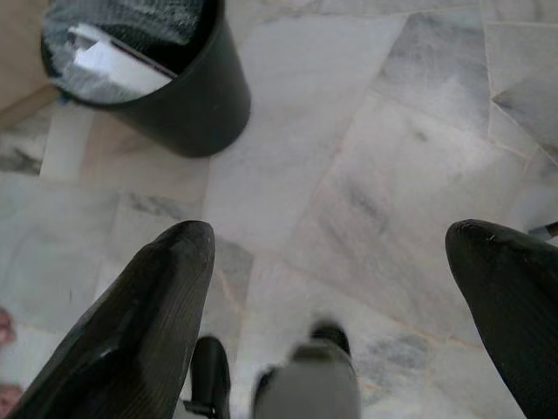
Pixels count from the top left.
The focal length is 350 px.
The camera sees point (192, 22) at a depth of 635 millimeters.
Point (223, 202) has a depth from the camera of 732 millimeters.
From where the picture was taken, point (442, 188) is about 674 millimeters away.
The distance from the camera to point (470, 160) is 678 millimeters.
